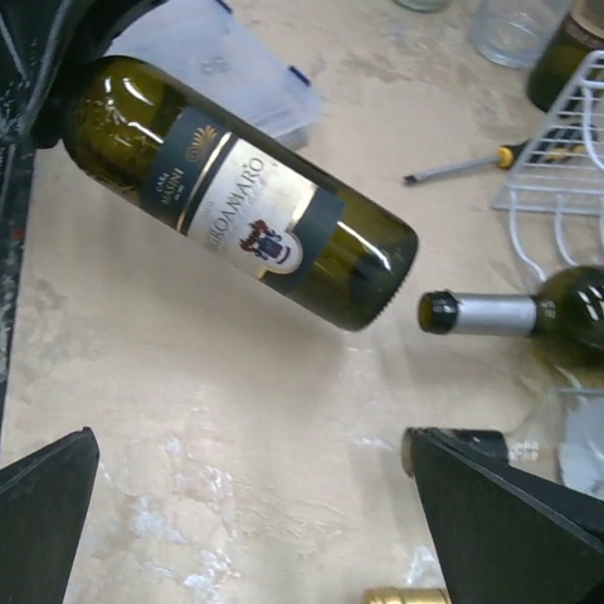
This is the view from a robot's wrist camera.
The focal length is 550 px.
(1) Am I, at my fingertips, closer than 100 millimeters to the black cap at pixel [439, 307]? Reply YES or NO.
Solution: NO
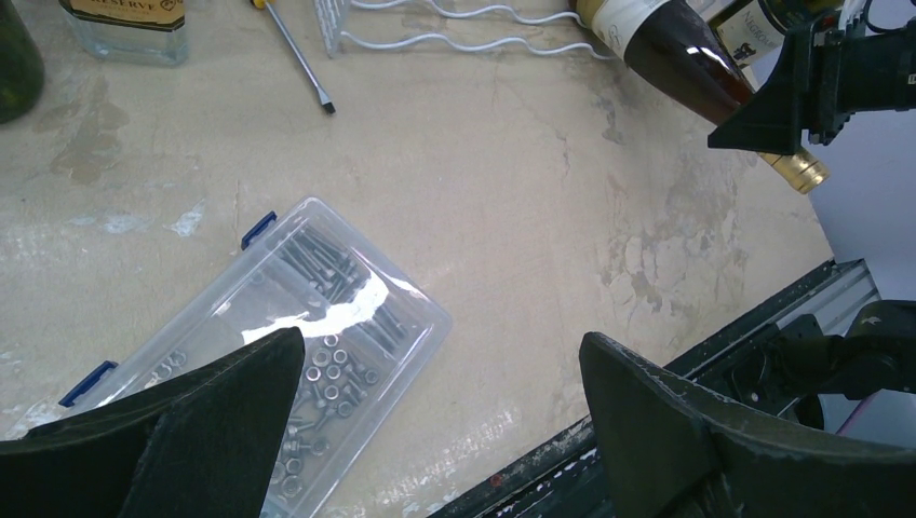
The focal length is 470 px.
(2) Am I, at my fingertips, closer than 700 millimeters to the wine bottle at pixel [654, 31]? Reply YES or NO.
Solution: YES
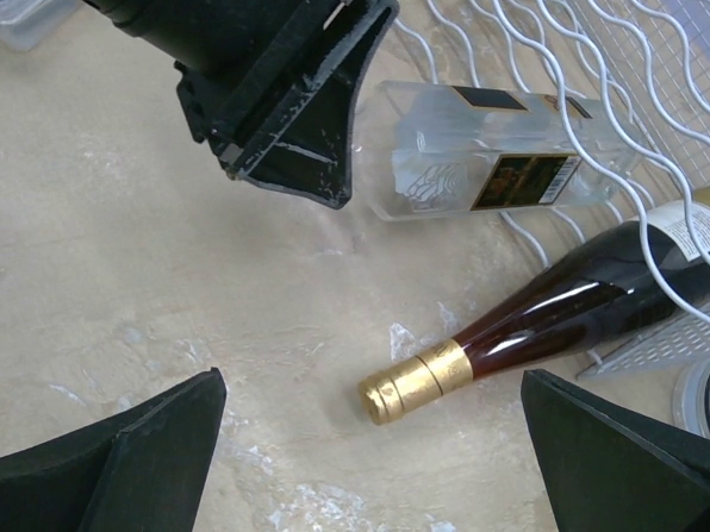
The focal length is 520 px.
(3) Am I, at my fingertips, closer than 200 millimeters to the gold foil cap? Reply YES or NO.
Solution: YES
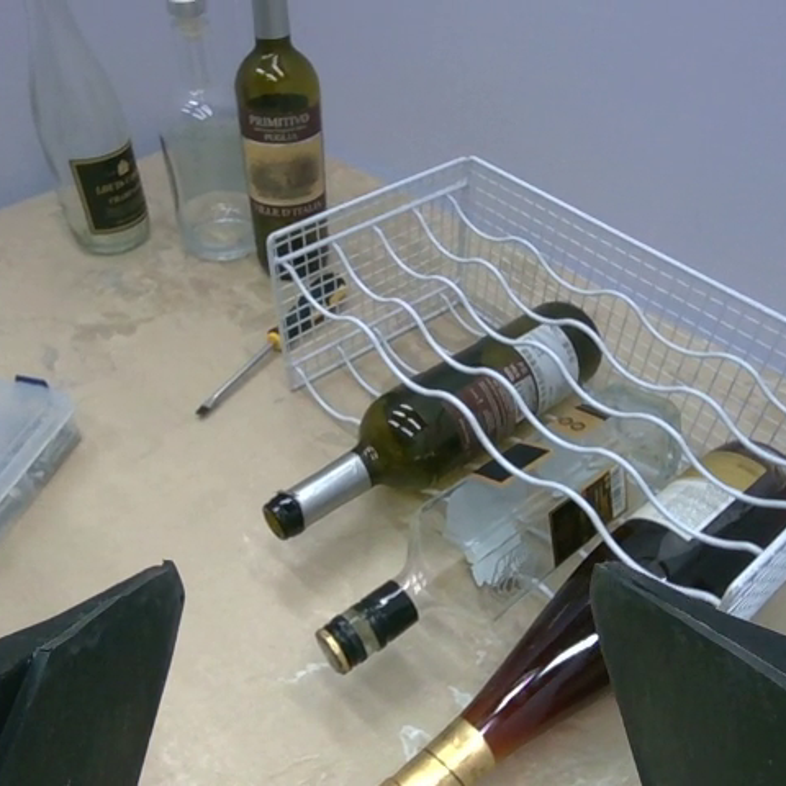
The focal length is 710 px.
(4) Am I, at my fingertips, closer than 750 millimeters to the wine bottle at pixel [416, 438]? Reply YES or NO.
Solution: YES
